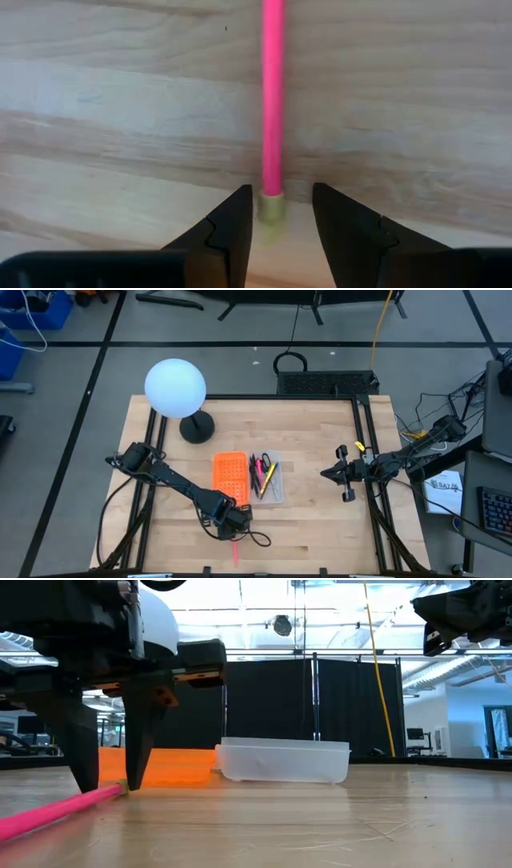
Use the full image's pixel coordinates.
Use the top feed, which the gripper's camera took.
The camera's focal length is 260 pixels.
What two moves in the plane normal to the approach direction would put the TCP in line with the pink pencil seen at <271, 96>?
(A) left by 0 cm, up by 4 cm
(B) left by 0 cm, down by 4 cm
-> (A) left by 0 cm, up by 4 cm
